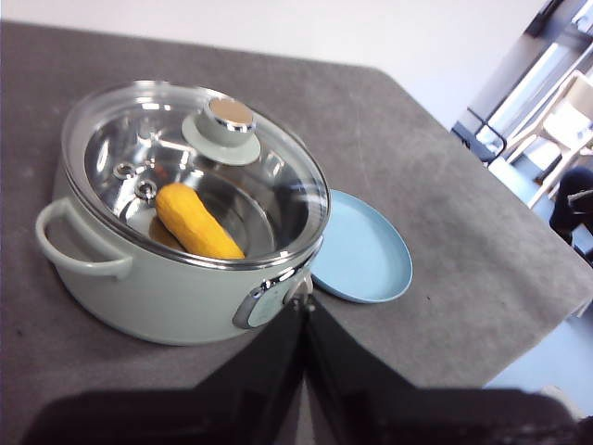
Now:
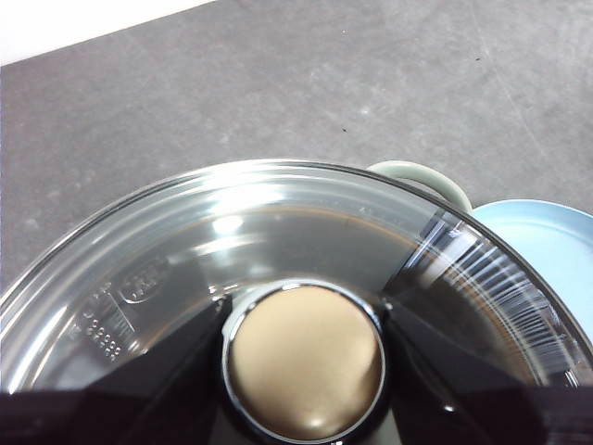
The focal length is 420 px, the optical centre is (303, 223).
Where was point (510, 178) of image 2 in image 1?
[346, 190]
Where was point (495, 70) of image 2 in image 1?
[358, 142]
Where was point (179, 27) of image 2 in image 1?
[173, 49]
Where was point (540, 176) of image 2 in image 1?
[362, 196]
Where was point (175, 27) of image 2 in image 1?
[171, 48]
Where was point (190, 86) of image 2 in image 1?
[172, 81]
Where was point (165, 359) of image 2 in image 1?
on the gripper
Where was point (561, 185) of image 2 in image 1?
[372, 203]
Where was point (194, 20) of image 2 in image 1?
[184, 49]
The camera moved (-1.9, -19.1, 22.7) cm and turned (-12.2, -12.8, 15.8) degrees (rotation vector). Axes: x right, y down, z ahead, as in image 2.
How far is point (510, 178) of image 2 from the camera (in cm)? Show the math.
Match in image 1: (346, 190)
Lens distortion: small
Corrected for the turn = (346, 190) rotated by (12.2, 12.8, -15.8) degrees = (423, 69)
Parallax in y = 69 - 178 = -109 px
Pixels from centre = 69 - 223 = -154 px
Depth = (focal length * move down - pixels from centre * move ahead) / parallax = (420 * (-19.1) - (-154) * 22.7) / (-109) = (-8022 - (-3495.8)) / (-109) = -4526.2 / (-109) = 41.5 cm
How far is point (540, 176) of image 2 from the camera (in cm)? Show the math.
Match in image 1: (362, 196)
Lens distortion: small
Corrected for the turn = (362, 196) rotated by (12.2, 12.8, -15.8) degrees = (442, 69)
Parallax in y = 69 - 176 = -107 px
Pixels from centre = 69 - 223 = -154 px
Depth = (focal length * move down - pixels from centre * move ahead) / parallax = (420 * (-19.1) - (-154) * 22.7) / (-107) = (-8022 - (-3495.8)) / (-107) = -4526.2 / (-107) = 42.3 cm
